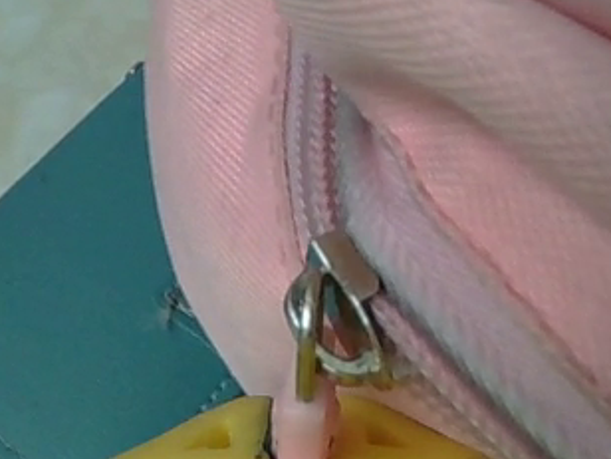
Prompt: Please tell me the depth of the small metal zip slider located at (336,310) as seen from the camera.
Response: Close to 8.8 cm.

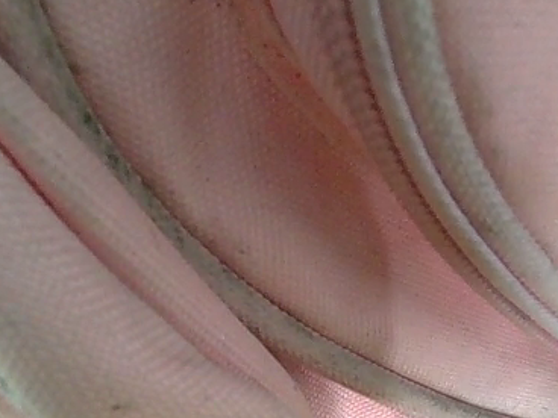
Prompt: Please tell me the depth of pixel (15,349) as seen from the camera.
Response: Close to 6.2 cm.

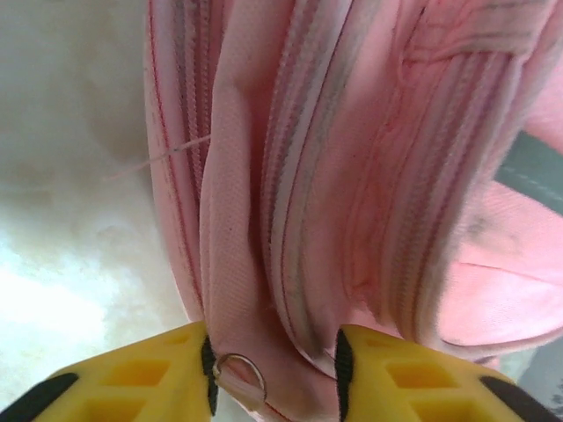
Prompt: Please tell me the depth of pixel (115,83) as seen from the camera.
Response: Close to 11.6 cm.

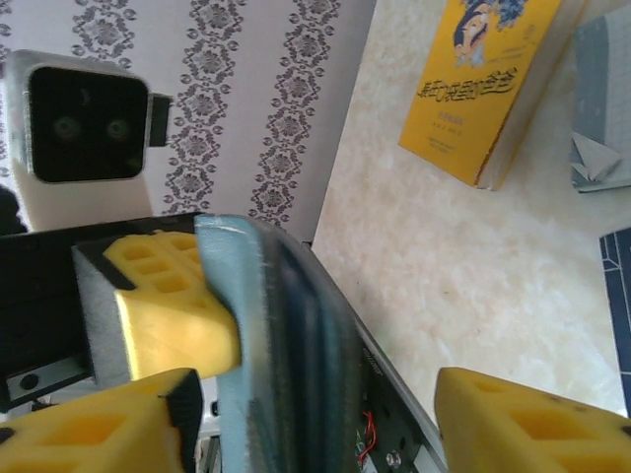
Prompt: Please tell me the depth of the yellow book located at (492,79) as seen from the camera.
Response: Close to 27.6 cm.

